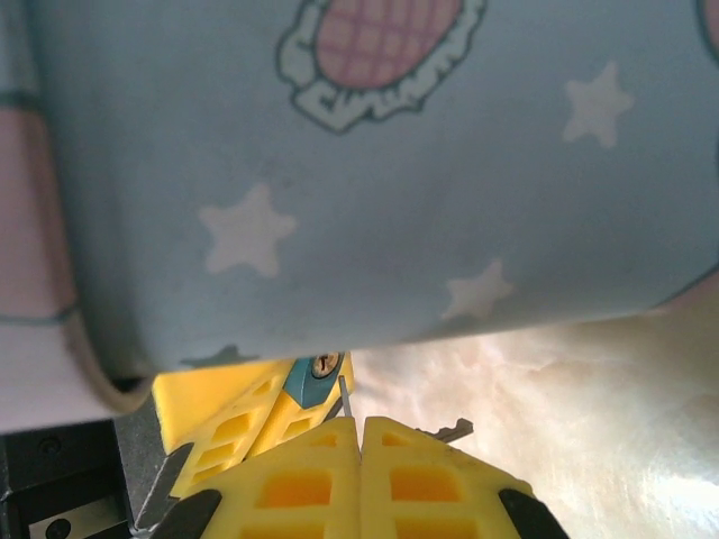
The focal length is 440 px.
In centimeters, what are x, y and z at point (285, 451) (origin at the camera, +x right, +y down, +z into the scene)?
(-1.3, 3.1, 7.6)

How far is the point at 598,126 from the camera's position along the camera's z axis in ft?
0.166

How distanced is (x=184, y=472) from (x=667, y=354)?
0.107 m

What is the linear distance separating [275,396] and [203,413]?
0.019 m

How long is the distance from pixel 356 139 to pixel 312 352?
0.029 metres

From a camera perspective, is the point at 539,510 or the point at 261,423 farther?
the point at 261,423

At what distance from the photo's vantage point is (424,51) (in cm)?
4.7

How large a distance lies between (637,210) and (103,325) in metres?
0.067

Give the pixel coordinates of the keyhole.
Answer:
[324, 362]

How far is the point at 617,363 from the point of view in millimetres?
95

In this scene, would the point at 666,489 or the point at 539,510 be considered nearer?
the point at 539,510

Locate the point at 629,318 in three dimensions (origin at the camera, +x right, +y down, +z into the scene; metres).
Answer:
(0.056, 0.009, 0.091)

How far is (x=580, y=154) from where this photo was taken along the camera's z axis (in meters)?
0.052

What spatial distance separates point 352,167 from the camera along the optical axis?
0.163 feet

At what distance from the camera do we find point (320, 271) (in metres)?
0.054

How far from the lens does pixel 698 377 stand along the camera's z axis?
8.0 cm

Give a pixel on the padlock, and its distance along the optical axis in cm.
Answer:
[301, 383], 10.6 cm

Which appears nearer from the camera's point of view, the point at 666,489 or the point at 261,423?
the point at 666,489

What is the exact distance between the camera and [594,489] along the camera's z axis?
0.104 meters
